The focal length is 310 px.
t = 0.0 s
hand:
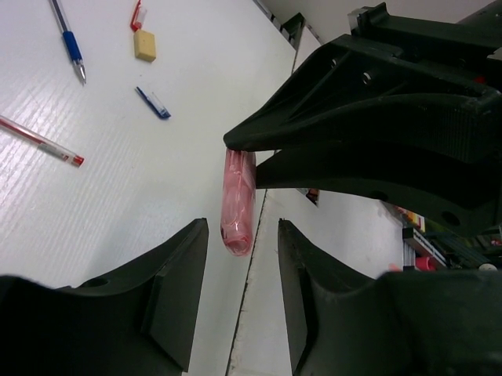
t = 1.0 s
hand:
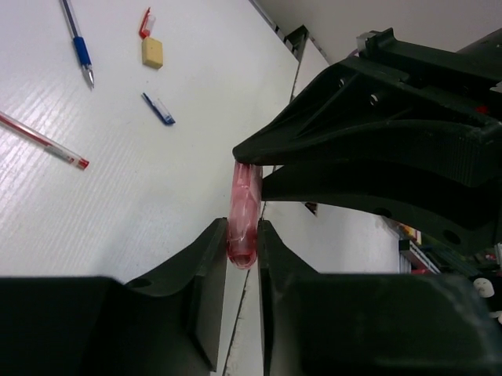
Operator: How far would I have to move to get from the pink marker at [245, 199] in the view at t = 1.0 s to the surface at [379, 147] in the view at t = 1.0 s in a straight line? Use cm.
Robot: Approx. 6.6 centimeters.
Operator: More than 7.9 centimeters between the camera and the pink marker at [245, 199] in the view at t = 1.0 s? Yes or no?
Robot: Yes.
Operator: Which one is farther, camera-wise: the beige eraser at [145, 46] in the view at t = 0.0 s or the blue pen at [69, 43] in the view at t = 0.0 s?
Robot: The beige eraser.
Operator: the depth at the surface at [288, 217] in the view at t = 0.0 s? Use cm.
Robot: Approx. 50.8 centimeters.
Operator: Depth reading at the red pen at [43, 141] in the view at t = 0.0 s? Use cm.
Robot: Approx. 28.2 centimeters.
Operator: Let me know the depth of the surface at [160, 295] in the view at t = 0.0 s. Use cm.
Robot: Approx. 7.8 centimeters.
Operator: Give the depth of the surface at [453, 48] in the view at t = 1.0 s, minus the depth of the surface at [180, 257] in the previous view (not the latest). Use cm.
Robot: 57.5 centimeters.
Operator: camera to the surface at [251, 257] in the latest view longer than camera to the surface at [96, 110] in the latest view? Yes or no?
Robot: No.
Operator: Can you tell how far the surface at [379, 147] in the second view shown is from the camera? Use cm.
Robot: Approx. 13.0 centimeters.
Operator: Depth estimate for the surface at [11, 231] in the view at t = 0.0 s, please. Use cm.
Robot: Approx. 25.3 centimeters.
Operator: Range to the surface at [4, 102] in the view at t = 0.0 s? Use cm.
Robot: Approx. 26.8 centimeters.
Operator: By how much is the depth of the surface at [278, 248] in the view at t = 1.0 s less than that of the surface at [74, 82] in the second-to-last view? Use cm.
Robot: 21.1 centimeters.
